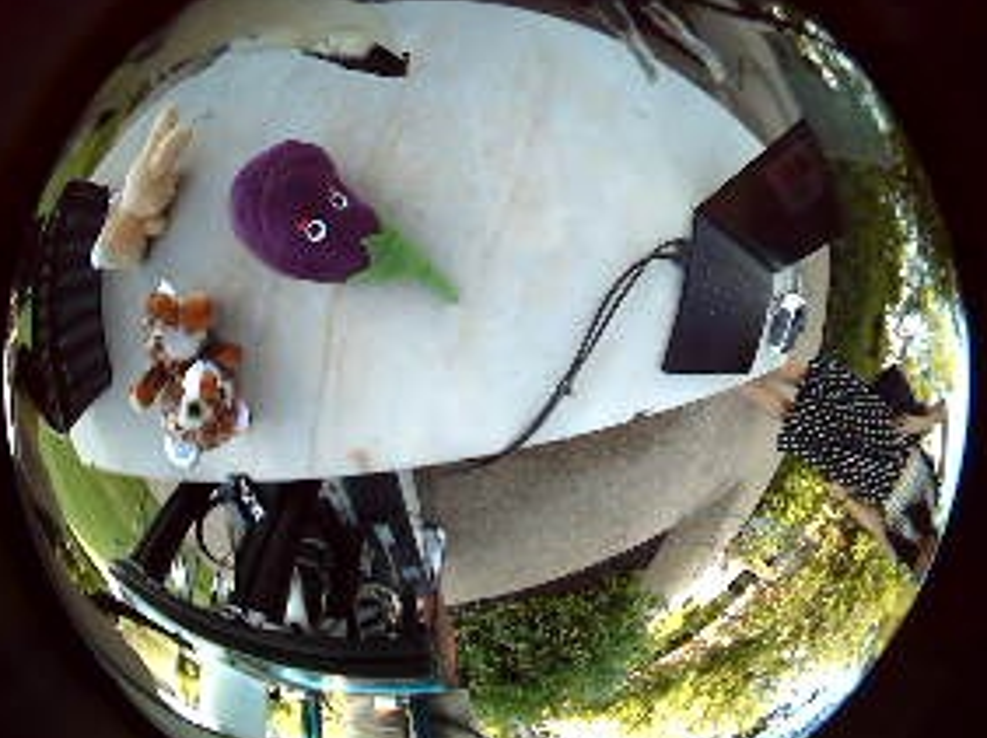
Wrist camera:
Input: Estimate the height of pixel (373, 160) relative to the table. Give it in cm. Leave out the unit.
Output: 0.0
